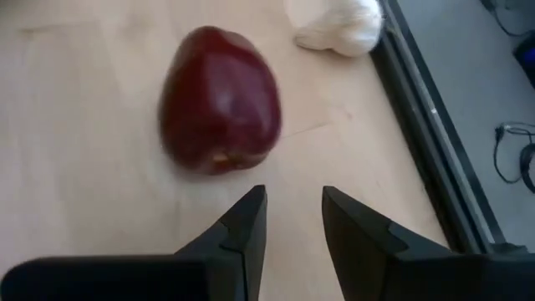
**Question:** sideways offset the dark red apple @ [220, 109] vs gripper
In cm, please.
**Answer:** Roughly 3.4 centimeters to the left for the dark red apple @ [220, 109].

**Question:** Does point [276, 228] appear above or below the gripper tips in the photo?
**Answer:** Point [276, 228] appears below the gripper tips in the photo.

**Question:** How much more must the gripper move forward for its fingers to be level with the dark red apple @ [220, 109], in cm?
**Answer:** Still 3.3 centimeters.

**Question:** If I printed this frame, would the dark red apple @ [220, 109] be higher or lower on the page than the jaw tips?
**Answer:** The dark red apple @ [220, 109] is higher in the frame.

